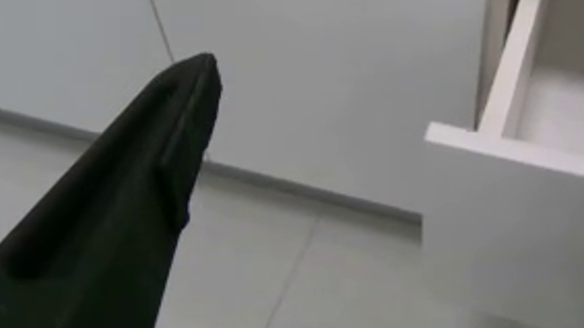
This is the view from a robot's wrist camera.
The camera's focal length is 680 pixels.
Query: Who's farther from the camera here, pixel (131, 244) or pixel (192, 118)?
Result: pixel (192, 118)
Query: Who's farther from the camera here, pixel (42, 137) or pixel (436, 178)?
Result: pixel (42, 137)
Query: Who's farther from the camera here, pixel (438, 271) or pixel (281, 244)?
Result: pixel (281, 244)
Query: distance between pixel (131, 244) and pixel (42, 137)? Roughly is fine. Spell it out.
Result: one thousand one hundred sixty-six millimetres
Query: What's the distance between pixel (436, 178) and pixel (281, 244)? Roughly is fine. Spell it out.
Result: five hundred fifty-one millimetres
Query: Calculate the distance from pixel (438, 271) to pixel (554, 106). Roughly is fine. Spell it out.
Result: two hundred thirty-eight millimetres
